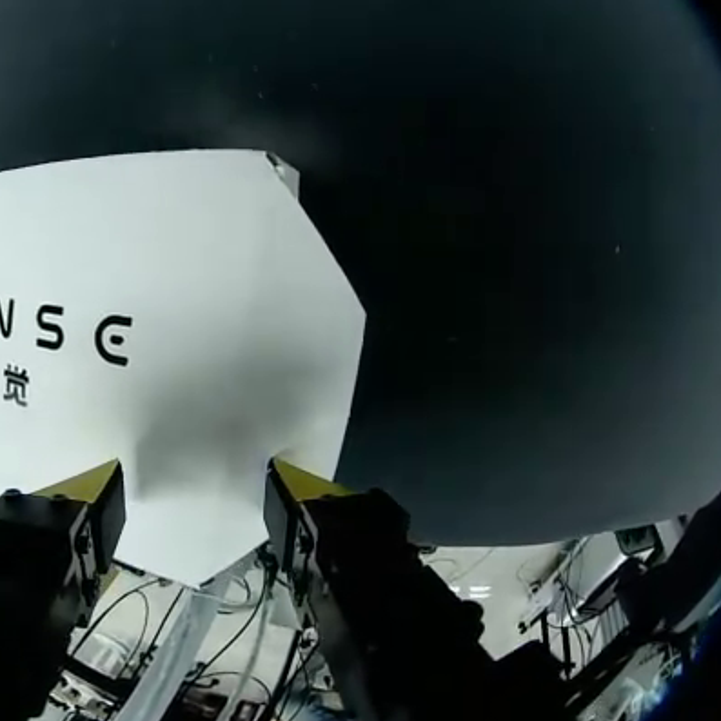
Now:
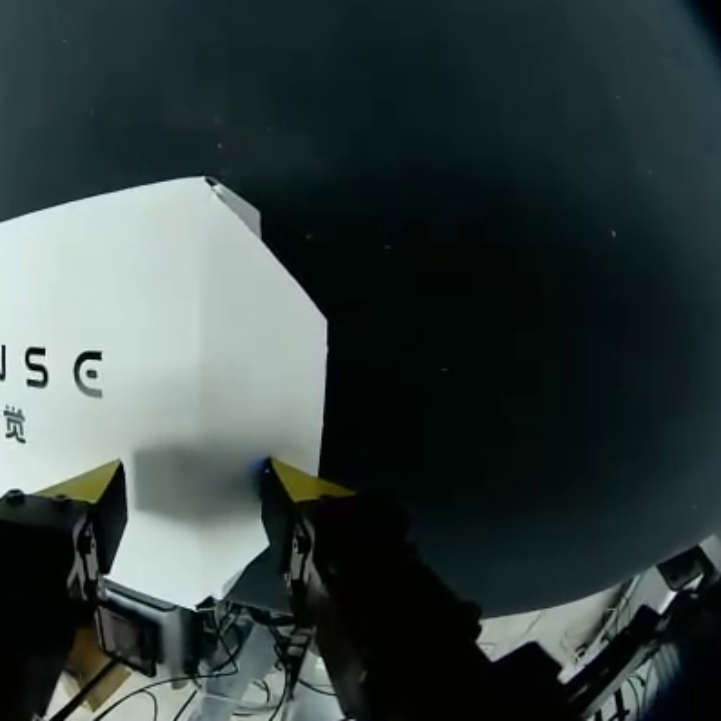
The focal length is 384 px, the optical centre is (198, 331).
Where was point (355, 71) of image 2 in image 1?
[408, 51]
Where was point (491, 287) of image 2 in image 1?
[502, 289]
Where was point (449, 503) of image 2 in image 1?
[436, 462]
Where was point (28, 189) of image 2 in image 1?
[33, 128]
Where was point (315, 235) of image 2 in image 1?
[349, 214]
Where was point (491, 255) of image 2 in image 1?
[508, 260]
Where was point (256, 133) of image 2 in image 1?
[298, 99]
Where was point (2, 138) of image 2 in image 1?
out of view
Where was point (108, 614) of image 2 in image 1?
hidden
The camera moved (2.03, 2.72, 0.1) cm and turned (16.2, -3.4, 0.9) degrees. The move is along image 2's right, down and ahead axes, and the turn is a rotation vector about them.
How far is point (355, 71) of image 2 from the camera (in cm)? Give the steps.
Match in image 1: (408, 51)
Lens distortion: too large to triangulate
Depth by eye ≈ 11.3 cm
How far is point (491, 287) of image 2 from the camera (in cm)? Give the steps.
Match in image 1: (502, 289)
Lens distortion: too large to triangulate
Depth by eye ≈ 10.2 cm
